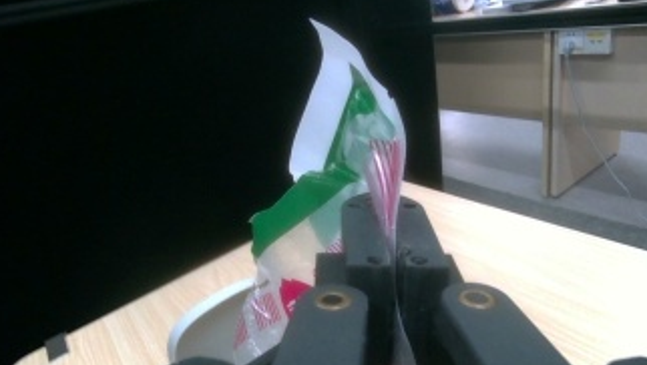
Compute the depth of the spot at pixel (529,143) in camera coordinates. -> 238.1 centimetres
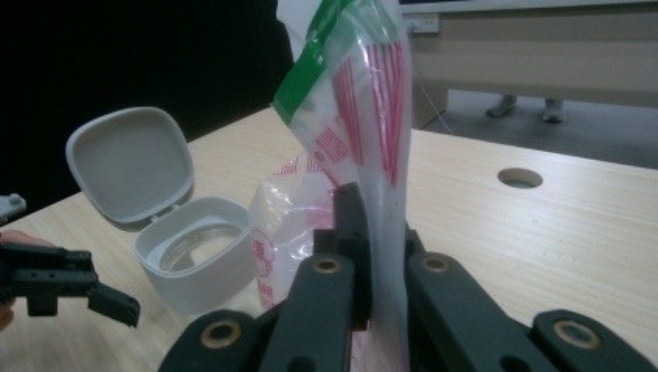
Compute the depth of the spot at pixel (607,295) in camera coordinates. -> 26.4 centimetres
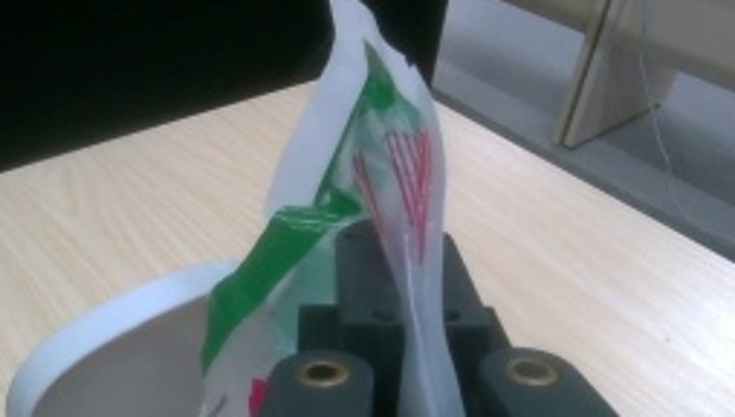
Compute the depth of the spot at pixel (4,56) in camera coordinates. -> 68.8 centimetres
